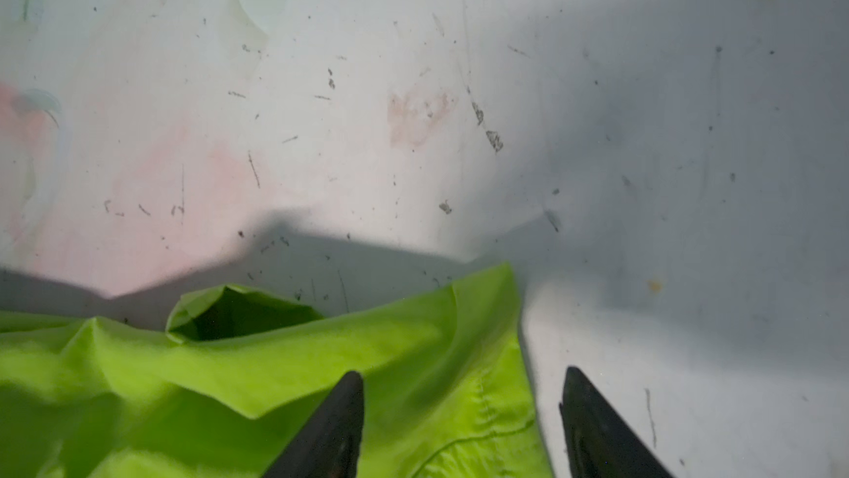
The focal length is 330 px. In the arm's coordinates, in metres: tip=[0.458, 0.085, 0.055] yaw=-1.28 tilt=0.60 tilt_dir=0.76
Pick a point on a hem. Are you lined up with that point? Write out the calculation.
Hem: at (487, 400)
Where the gripper would land, going straight down: (473, 351)
Offset right in the picture ≈ 0.002 m
Offset up in the picture ≈ -0.020 m
Picture right, in the arm's axes = (cos(yaw), sin(yaw)) = (cos(-1.28), sin(-1.28)) = (0.287, -0.958)
Picture up, in the arm's axes = (-sin(yaw), cos(yaw)) = (0.958, 0.287)
Move = offset right × picture right + offset up × picture up = 0.002 × (0.287, -0.958) + (-0.020) × (0.958, 0.287) = (-0.019, -0.008) m
Goal = tip + move = (0.458, 0.085) + (-0.019, -0.008) = (0.439, 0.077) m
Distance to move = √((-0.019)² + (-0.008)²) = 0.021 m
Lined up (within 0.02 m)? 0.021 ≥ 0.02, so no
